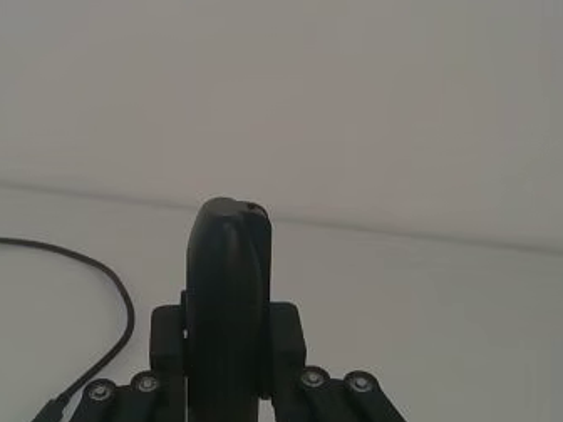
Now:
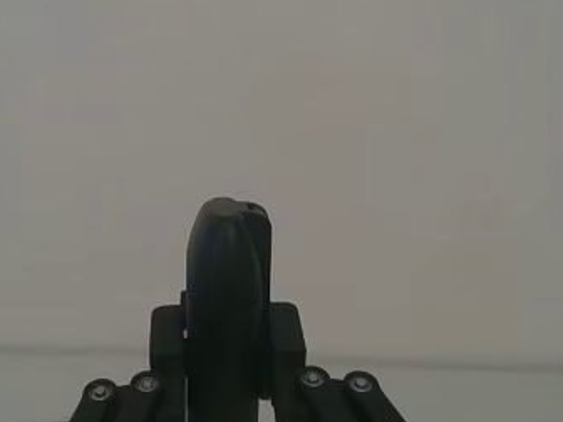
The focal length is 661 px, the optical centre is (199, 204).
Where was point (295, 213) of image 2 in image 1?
[220, 70]
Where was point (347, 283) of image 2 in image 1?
[258, 140]
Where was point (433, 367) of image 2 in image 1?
[320, 220]
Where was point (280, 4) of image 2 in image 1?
out of view
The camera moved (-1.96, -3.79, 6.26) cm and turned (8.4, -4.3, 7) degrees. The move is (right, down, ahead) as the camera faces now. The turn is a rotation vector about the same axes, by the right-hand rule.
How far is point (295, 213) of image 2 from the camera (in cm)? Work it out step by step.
Match in image 1: (220, 70)
Lens distortion: small
Corrected for the turn = (220, 70) rotated by (-8.4, 4.3, -7) degrees = (259, 164)
Parallax in y = 164 − 213 = -49 px
Pixels from centre = 164 − 204 = -40 px
Depth = (focal length × move down − pixels from centre × move ahead) ÷ parallax = (661 × (-3.79) − (-40) × 6.26) ÷ (-49) = (-2505.19 − (-250.4)) ÷ (-49) = -2254.79 ÷ (-49) = 46.0 cm
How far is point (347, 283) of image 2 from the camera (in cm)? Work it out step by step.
Match in image 1: (258, 140)
Lens distortion: small
Corrected for the turn = (258, 140) rotated by (-8.4, 4.3, -7) degrees = (306, 227)
Parallax in y = 227 − 283 = -56 px
Pixels from centre = 227 − 204 = 23 px
Depth = (focal length × move down − pixels from centre × move ahead) ÷ parallax = (661 × (-3.79) − 23 × 6.26) ÷ (-56) = (-2505.19 − 143.98) ÷ (-56) = -2649.17 ÷ (-56) = 47.3 cm
